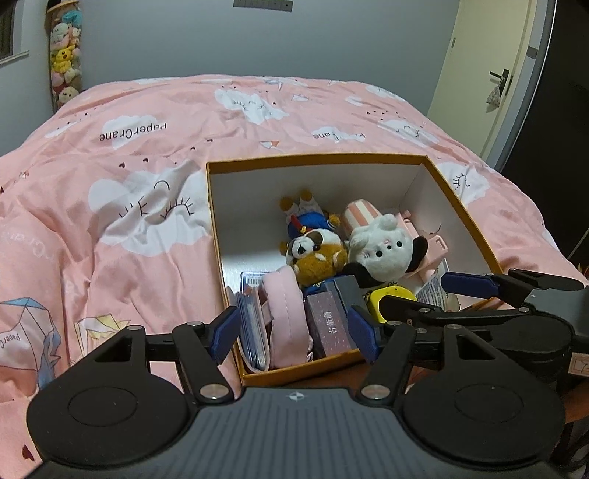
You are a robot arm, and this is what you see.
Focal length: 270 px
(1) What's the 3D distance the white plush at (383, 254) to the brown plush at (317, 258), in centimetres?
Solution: 8.0
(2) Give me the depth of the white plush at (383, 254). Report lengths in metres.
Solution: 0.309
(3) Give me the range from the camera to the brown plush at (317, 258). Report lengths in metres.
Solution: 0.297
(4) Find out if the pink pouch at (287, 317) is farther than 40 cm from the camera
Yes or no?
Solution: no
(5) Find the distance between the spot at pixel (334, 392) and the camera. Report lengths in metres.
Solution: 0.061
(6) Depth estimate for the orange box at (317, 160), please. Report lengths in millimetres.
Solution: 315
